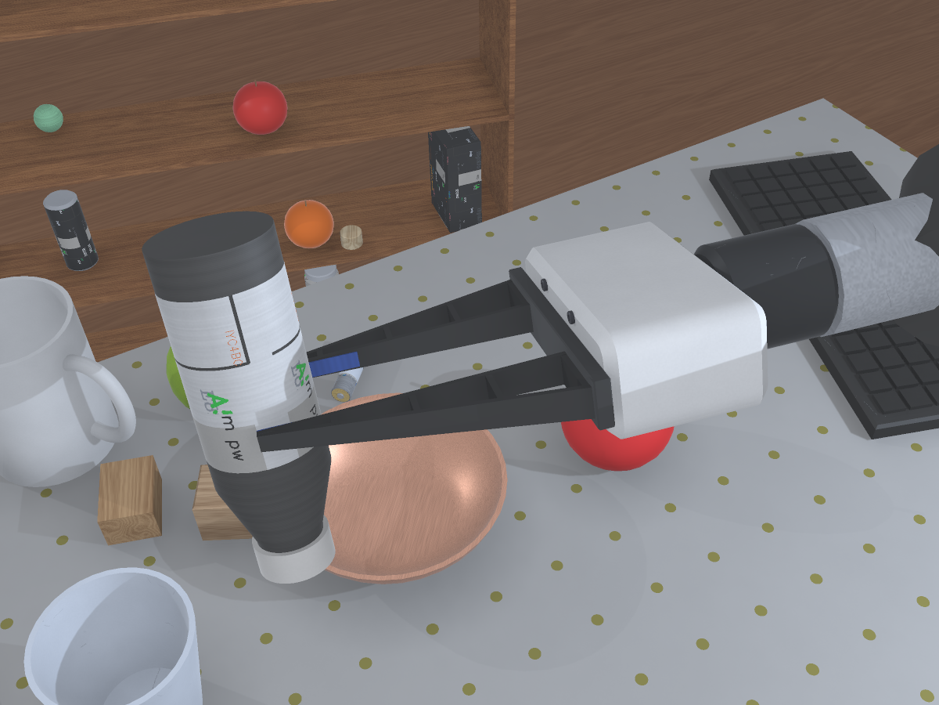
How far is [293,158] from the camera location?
2.373 meters

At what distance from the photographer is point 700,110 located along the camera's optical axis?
2.490m

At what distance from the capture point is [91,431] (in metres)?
0.657

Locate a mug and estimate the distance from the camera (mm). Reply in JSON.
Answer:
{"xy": [52, 388], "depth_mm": 616}

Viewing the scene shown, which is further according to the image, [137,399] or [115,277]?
[115,277]

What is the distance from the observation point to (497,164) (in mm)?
1761

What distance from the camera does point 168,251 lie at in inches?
13.10

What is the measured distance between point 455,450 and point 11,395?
26.9cm

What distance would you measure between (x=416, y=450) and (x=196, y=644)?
20.5 cm

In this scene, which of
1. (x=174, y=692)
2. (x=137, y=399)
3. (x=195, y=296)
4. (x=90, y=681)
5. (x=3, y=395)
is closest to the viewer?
(x=195, y=296)

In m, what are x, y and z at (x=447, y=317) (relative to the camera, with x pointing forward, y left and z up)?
(0.422, 0.009, 0.014)

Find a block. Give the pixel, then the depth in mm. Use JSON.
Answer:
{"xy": [130, 500], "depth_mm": 623}

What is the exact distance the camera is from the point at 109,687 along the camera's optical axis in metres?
0.554

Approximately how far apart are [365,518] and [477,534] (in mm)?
78

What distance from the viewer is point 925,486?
650 millimetres

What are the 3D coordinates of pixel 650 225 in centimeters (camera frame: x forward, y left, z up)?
(42.2, -7.5, 5.2)

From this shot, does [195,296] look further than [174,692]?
No

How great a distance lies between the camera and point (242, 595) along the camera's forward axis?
23.70 inches

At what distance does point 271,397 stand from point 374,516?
300 millimetres
